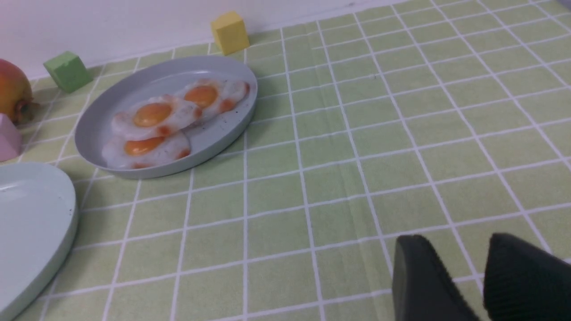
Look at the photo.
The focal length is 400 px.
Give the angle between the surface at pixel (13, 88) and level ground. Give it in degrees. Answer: roughly 85 deg
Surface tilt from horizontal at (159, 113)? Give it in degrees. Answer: roughly 12 deg
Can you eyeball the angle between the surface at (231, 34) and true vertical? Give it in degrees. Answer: roughly 2 deg
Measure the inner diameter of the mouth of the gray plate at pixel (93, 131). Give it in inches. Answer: roughly 7.0 inches
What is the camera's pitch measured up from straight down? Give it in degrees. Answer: roughly 48 deg
